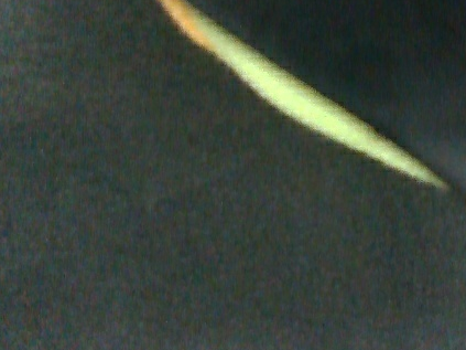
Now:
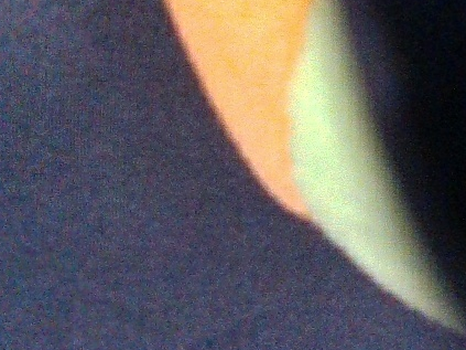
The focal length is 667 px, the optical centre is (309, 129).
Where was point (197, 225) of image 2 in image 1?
[160, 106]
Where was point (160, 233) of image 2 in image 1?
[129, 112]
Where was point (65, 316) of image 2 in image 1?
[49, 182]
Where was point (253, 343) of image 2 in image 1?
[208, 205]
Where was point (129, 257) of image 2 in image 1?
[103, 133]
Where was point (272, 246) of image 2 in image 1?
[224, 124]
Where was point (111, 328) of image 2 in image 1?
[88, 192]
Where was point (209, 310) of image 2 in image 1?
[171, 177]
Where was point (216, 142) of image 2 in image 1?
[176, 35]
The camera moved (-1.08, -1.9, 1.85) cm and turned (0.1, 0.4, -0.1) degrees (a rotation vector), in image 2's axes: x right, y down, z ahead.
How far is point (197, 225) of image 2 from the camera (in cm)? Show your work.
In image 1: (160, 106)
Lens distortion: small
Corrected for the turn = (160, 106) rotated by (-0.1, -0.4, 0.1) degrees = (155, 107)
Shift in y = 107 − 225 = -118 px
Pixels from centre = 107 − 129 = -22 px
Depth = (focal length × move down − pixels from centre × move ahead) / shift = (667 × (-1.9) − (-22) × 1.85) / (-118) = (-1267.3 − (-40.7)) / (-118) = -1226.6 / (-118) = 10.4 cm
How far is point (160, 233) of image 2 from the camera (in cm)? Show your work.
In image 1: (129, 112)
Lens distortion: small
Corrected for the turn = (129, 112) rotated by (-0.1, -0.4, 0.1) degrees = (124, 113)
Shift in y = 113 − 233 = -120 px
Pixels from centre = 113 − 129 = -16 px
Depth = (focal length × move down − pixels from centre × move ahead) / shift = (667 × (-1.9) − (-16) × 1.85) / (-120) = (-1267.3 − (-29.6)) / (-120) = -1237.7 / (-120) = 10.3 cm
